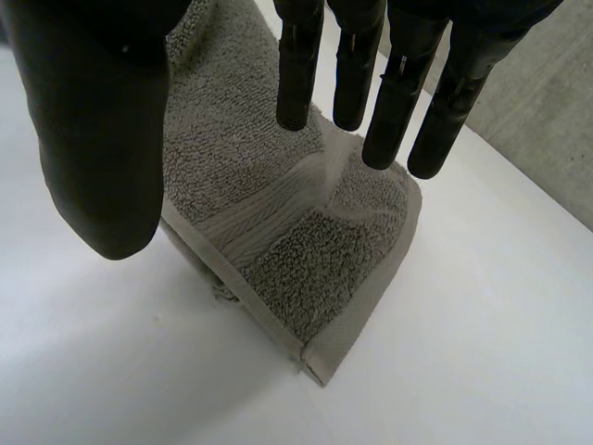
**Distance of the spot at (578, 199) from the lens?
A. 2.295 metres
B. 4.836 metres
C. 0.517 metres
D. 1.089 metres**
C. 0.517 metres

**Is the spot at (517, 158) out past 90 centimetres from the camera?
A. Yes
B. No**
B. No

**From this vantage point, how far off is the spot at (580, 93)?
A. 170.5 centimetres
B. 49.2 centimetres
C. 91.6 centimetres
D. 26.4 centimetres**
B. 49.2 centimetres

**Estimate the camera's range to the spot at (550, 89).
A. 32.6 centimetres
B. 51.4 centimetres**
B. 51.4 centimetres

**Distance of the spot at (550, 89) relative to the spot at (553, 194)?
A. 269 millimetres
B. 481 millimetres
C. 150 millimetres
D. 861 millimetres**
C. 150 millimetres

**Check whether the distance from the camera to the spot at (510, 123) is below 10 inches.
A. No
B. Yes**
A. No

